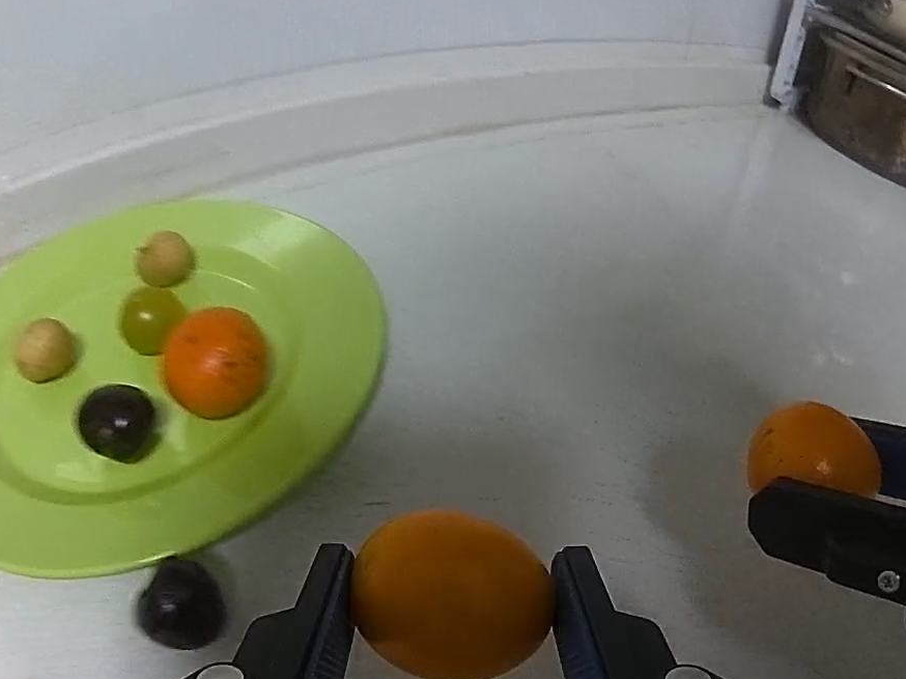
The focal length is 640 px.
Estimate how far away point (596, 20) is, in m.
0.428
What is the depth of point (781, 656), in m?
0.177
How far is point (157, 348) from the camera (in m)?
0.247
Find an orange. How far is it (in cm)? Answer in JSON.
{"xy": [451, 597], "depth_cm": 10.4}
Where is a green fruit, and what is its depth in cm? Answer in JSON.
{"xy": [151, 312], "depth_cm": 24.1}
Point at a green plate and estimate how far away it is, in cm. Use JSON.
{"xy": [2, 472], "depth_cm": 19.7}
